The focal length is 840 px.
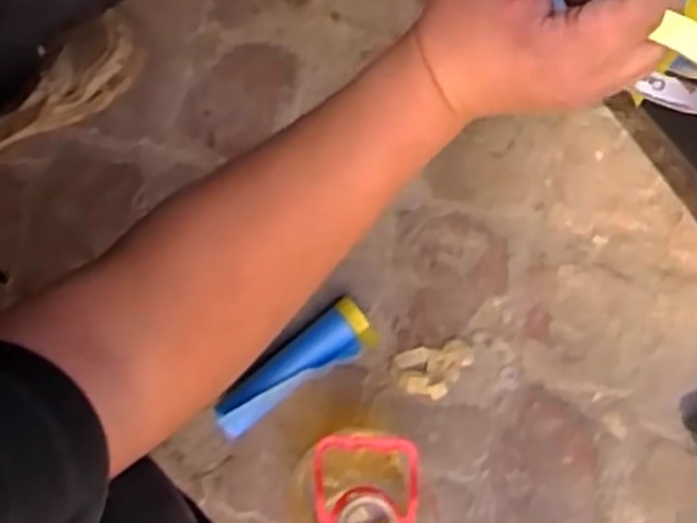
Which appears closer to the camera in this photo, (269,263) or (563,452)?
(269,263)

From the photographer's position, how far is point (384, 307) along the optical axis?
0.805 meters

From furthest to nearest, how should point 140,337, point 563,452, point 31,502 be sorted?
point 563,452, point 140,337, point 31,502

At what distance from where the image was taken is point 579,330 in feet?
2.583

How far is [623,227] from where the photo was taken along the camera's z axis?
806mm

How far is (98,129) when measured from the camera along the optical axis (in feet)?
2.735

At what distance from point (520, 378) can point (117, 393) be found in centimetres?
48.6

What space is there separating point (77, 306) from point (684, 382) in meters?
0.589

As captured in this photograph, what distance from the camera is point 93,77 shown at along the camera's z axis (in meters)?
0.791

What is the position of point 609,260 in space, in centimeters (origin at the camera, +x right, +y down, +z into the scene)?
(24.8, -0.1, 80.1)

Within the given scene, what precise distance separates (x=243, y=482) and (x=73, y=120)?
0.387 m

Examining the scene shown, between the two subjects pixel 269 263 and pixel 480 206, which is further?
pixel 480 206

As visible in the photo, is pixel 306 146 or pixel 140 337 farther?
pixel 306 146

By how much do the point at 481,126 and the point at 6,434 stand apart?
0.592 meters

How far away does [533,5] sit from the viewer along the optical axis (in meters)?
0.385

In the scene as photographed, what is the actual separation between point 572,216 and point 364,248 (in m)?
0.202

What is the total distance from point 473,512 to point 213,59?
0.508 meters

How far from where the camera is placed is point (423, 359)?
788mm

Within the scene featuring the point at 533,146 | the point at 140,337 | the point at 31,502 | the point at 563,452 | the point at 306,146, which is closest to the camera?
the point at 31,502

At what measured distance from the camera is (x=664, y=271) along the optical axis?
2.620ft

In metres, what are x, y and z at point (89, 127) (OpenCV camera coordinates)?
(-0.261, -0.135, 0.833)

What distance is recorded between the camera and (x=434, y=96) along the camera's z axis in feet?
1.399

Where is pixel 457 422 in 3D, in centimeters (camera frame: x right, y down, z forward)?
(10.0, 14.8, 77.3)
